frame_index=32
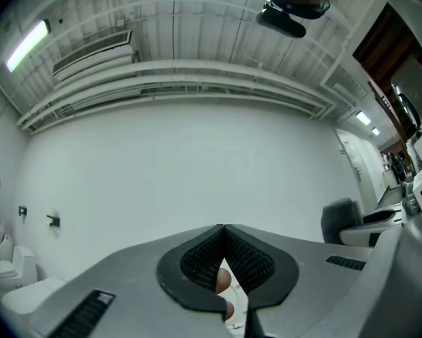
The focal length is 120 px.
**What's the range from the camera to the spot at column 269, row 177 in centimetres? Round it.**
107 cm

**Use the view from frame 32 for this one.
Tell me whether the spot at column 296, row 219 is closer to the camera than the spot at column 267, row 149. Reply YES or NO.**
YES

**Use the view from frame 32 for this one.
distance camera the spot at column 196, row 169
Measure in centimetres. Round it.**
102 cm

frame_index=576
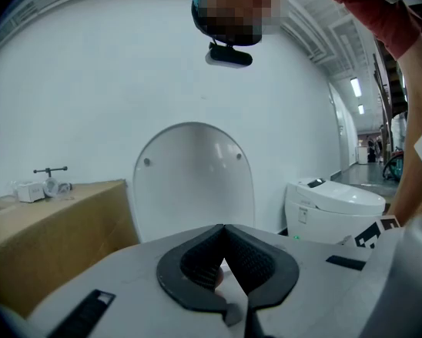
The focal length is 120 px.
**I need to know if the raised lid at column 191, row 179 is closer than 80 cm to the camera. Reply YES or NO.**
YES

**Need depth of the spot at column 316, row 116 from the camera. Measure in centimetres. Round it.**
104 cm

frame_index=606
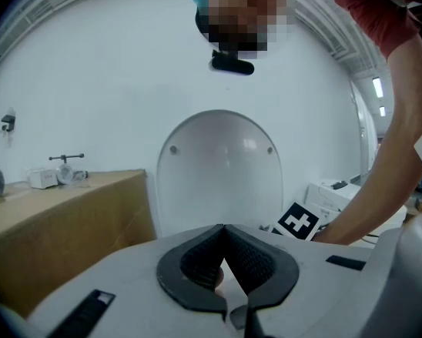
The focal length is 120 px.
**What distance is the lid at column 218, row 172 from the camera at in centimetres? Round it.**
29 cm

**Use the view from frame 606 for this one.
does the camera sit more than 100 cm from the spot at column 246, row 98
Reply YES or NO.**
NO

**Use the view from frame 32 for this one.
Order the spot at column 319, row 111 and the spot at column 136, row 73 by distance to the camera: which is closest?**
The spot at column 136, row 73

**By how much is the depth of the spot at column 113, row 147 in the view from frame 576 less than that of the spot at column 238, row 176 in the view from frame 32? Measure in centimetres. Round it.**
63 cm

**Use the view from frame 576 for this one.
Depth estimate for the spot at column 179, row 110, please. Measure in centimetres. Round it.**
51 cm

